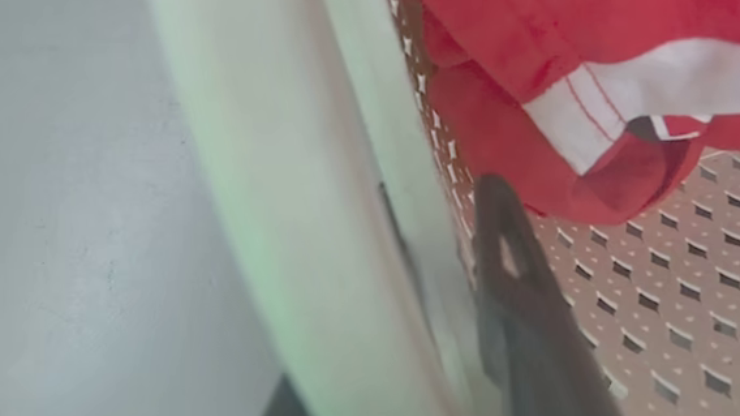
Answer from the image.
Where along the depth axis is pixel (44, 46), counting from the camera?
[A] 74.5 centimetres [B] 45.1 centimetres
[B]
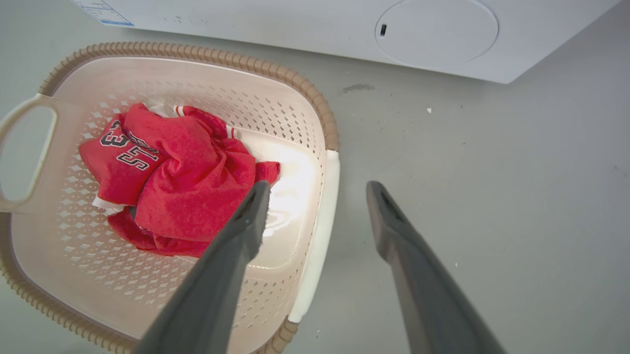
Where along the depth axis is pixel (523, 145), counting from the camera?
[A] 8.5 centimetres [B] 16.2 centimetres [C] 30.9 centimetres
[C]
